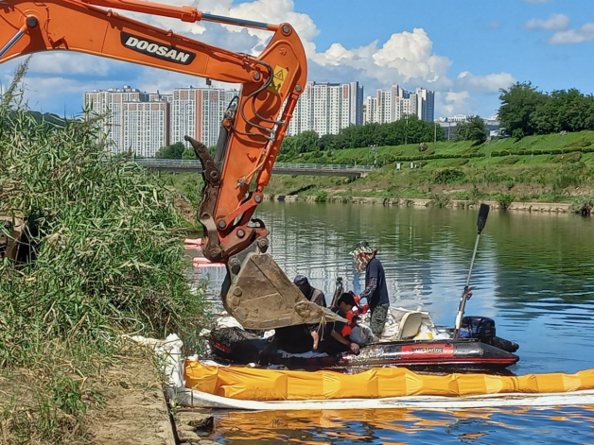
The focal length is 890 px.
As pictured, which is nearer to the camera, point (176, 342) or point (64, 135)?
point (176, 342)

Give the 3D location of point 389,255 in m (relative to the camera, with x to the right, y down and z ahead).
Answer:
(3.55, 1.27, 34.19)

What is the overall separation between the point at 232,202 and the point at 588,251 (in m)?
26.4

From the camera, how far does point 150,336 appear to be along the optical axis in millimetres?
12099

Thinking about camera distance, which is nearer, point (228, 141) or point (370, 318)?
point (228, 141)

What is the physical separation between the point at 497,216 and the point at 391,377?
50626 mm

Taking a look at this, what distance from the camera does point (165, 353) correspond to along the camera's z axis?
417 inches

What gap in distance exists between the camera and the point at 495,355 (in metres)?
13.9

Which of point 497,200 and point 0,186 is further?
point 497,200

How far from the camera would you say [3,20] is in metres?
10.6

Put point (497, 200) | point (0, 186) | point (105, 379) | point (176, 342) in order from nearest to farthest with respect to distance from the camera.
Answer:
point (105, 379), point (176, 342), point (0, 186), point (497, 200)

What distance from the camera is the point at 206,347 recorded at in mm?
14233

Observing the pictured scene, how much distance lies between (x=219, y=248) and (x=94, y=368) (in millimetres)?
2456

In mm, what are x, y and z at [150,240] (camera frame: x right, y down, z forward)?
(-2100, 259, 12817)

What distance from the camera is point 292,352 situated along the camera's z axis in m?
13.4

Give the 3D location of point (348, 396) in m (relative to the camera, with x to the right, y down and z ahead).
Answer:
(0.69, 2.32, 11.84)

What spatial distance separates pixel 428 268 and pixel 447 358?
16136 millimetres

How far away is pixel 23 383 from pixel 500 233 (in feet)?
127

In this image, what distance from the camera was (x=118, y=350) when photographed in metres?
10.5

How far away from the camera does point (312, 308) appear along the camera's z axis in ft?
36.6

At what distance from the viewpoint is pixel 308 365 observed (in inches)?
526

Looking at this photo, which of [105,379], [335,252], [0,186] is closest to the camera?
[105,379]

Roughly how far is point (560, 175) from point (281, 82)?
6671 cm
